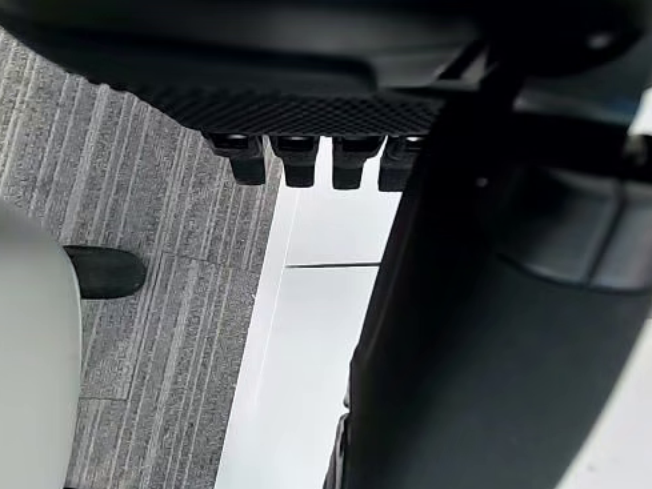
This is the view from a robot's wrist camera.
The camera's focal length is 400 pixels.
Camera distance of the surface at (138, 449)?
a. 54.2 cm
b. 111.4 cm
a.
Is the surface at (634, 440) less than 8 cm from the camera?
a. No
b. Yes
a.
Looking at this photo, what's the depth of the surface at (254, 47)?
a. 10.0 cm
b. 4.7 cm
b.
